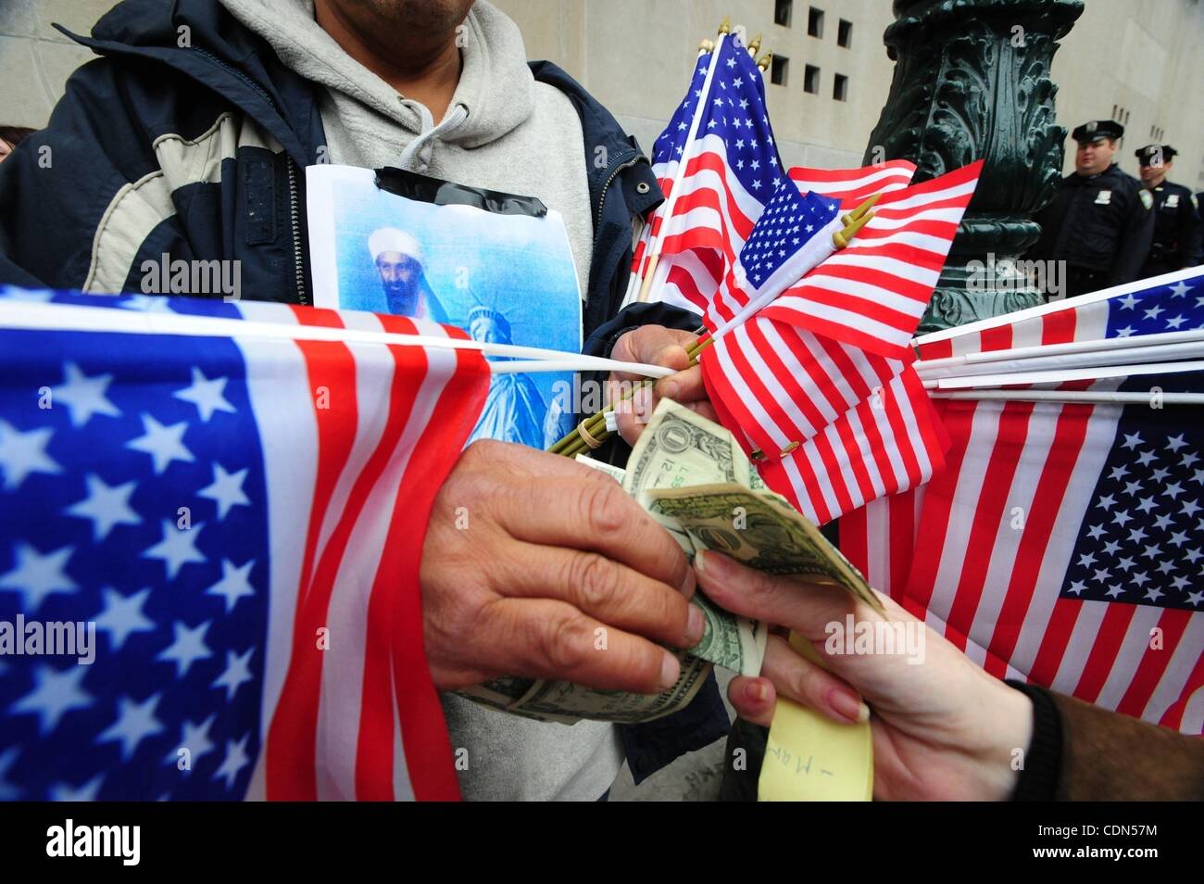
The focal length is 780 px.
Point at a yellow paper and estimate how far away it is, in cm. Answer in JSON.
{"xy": [815, 752], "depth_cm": 34.0}
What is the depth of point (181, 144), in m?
0.405
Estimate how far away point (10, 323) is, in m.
0.229
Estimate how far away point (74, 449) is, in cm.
23.2
